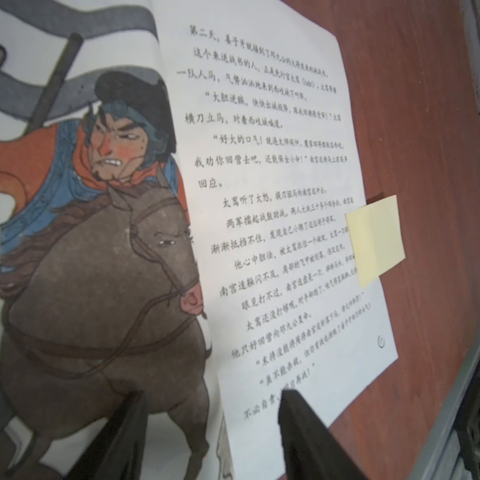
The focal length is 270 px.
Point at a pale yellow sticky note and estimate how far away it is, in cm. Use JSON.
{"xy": [375, 221], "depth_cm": 20.9}
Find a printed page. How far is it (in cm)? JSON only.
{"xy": [255, 77], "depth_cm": 14.0}
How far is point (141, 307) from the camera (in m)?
0.097
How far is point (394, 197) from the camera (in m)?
0.233
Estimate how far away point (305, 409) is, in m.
0.080
